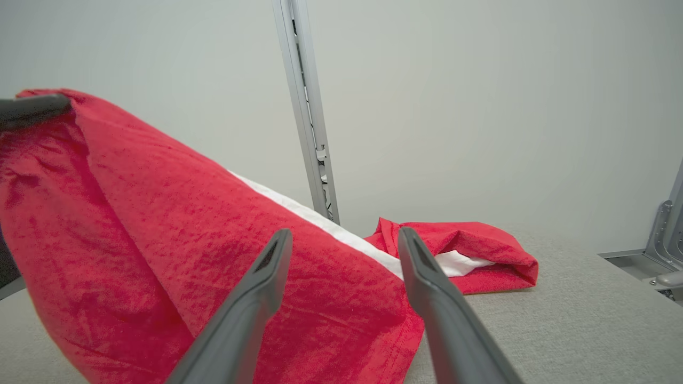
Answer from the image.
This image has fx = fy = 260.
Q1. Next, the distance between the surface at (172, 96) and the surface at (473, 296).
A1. Straight line: 74.7 centimetres.

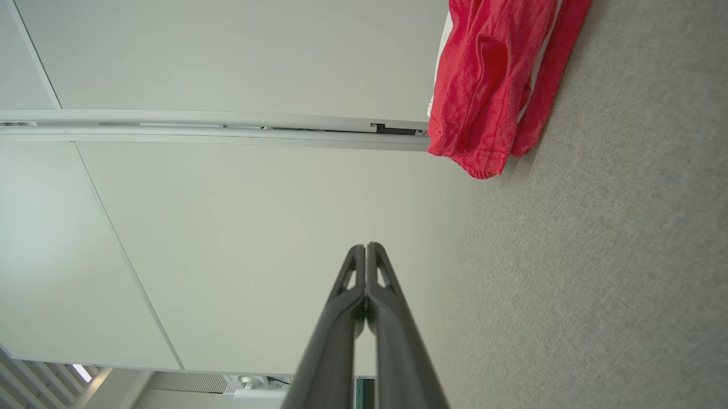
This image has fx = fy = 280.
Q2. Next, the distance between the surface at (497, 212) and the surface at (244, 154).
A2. Straight line: 58.7 centimetres.

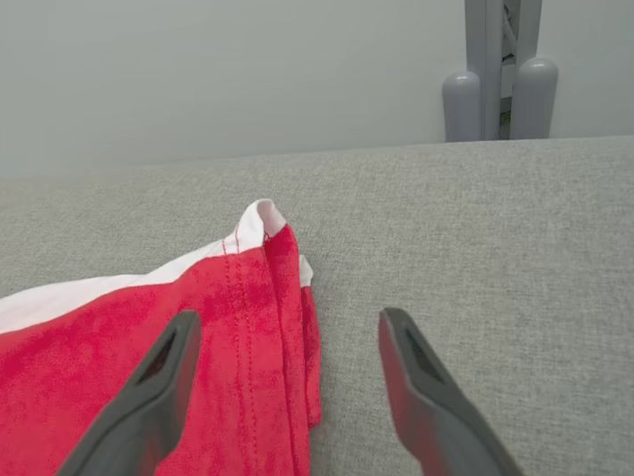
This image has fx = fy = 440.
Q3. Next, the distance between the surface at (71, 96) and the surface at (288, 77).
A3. Straight line: 34.0 centimetres.

